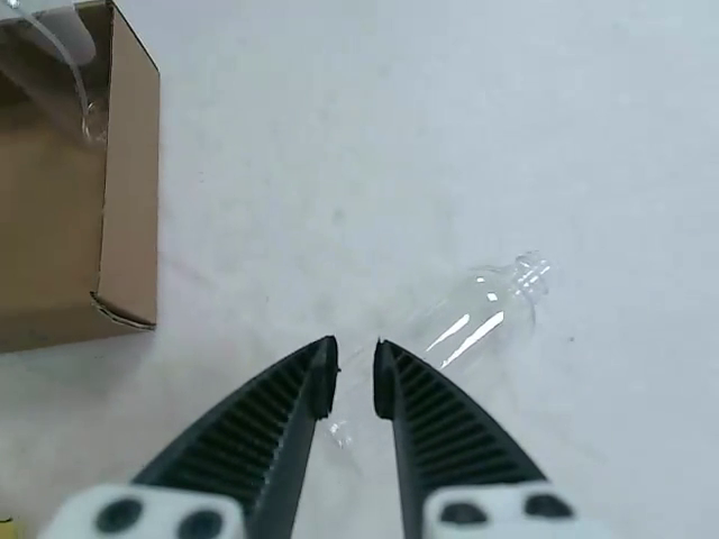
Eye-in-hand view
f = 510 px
Input: Would the point at 376,92 be farther from the viewpoint than the point at 649,245? Write 1 for yes and 0 for no.
Output: 1
Input: Would the point at 582,78 be farther from the viewpoint than the point at 536,343? Write 1 for yes and 0 for no.
Output: 1
Input: How distant is the point at 649,245 from the point at 102,357? Roughly is fine.
Output: ~264 millimeters
Input: What's the camera depth reading for the point at 384,309? Roughly is fine.
Output: Estimated at 236 millimeters.
Input: How far does the camera sit from the point at 102,357? Roughly is fine.
Output: The camera is 242 millimeters from the point at 102,357.
Input: What distance is the point at 399,297 from the camera at? Roughly is fine.
Output: About 238 millimeters from the camera.
